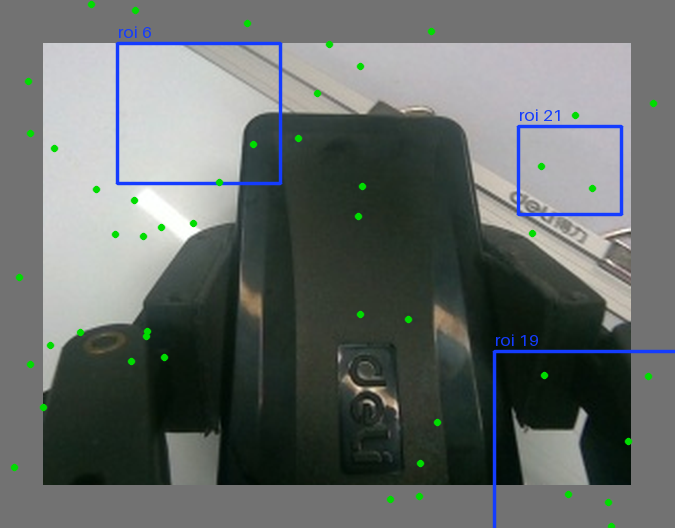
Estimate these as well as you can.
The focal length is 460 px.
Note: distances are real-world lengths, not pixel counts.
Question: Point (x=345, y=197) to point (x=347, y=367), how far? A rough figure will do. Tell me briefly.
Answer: The distance is about 3cm.

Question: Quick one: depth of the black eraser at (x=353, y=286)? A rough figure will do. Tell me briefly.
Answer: It's roughly 8cm from the lens.

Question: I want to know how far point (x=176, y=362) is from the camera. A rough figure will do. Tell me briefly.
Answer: 7cm, roughly.

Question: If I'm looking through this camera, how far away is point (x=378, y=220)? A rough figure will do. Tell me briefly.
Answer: About 9cm from the camera.

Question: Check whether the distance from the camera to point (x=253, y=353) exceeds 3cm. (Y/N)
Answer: Y.

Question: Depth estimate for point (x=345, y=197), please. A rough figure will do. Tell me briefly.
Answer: Approximately 9cm.

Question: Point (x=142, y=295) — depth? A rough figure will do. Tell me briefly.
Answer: Roughly 11cm from the viewpoint.

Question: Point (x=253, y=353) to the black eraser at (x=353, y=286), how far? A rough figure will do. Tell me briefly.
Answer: That's roughly 2cm.

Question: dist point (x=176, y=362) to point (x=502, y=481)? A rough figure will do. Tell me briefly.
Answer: Roughly 5cm in a straight line.

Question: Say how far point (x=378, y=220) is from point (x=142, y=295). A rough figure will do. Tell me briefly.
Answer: Around 6cm, point to point.

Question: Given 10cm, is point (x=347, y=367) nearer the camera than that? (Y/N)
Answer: Y.

